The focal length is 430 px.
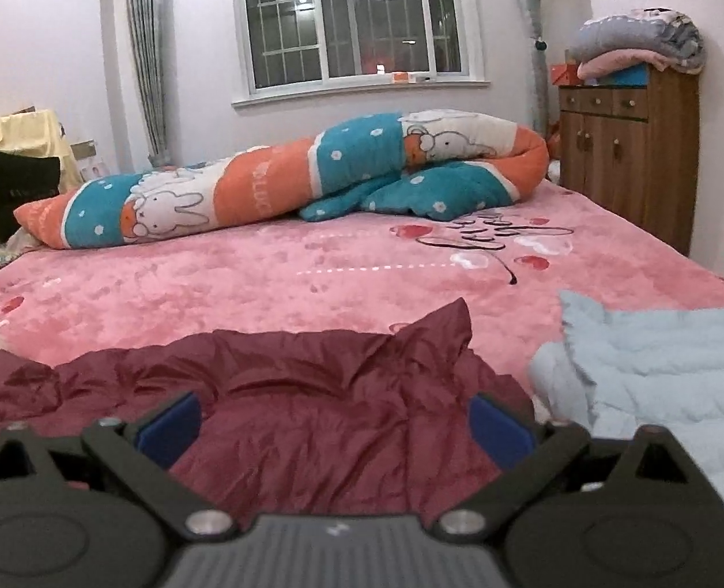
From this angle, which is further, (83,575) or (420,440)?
(420,440)

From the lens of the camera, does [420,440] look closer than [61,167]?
Yes

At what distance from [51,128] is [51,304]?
1.32 m

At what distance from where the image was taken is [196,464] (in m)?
0.20

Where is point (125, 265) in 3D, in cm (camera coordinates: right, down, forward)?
(-46.7, -5.7, 75.7)

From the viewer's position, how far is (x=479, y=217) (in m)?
0.79

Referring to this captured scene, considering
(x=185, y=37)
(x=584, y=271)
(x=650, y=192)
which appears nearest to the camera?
(x=584, y=271)

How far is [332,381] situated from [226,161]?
0.82m

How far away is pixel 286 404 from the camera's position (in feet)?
0.86

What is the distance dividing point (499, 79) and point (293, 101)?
113.8cm

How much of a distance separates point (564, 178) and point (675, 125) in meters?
0.82

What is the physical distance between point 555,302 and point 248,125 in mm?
2160

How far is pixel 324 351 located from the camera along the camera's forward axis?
0.32m

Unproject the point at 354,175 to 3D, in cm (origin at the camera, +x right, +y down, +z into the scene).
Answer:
(-1.5, -24.8, 87.6)

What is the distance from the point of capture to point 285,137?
88.19 inches

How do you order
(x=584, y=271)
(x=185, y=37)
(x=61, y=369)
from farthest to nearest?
(x=185, y=37)
(x=584, y=271)
(x=61, y=369)

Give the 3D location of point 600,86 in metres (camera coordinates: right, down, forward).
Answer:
(1.004, -0.856, 1.430)

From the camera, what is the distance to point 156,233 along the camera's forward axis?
0.89 metres

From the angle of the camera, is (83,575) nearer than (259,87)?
Yes

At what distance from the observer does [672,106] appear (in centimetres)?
111.8

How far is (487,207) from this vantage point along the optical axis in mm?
848

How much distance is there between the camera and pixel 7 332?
1.775 ft

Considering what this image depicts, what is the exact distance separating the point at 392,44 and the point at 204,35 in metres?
1.07
